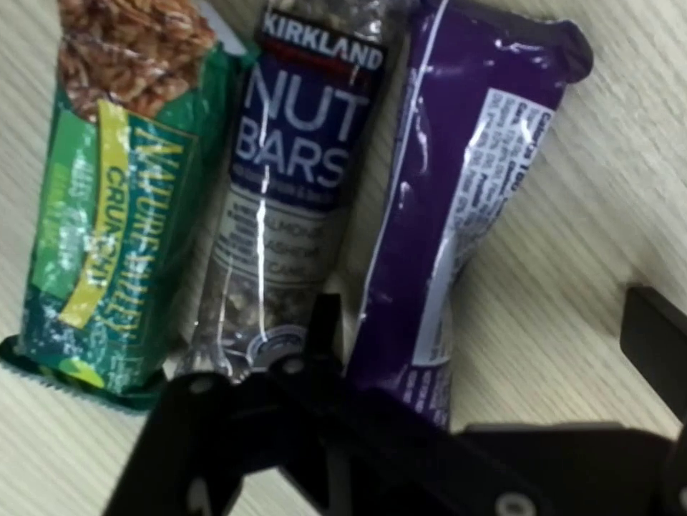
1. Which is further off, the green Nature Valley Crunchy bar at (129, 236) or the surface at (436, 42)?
I think the green Nature Valley Crunchy bar at (129, 236).
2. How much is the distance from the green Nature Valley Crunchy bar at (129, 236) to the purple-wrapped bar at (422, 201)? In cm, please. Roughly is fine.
I get 8 cm.
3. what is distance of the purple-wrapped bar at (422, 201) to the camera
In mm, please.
128 mm.
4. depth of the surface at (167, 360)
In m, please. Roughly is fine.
Roughly 0.18 m.
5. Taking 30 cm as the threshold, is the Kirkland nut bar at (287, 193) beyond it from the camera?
no
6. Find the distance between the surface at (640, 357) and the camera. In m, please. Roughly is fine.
It's roughly 0.14 m from the lens.
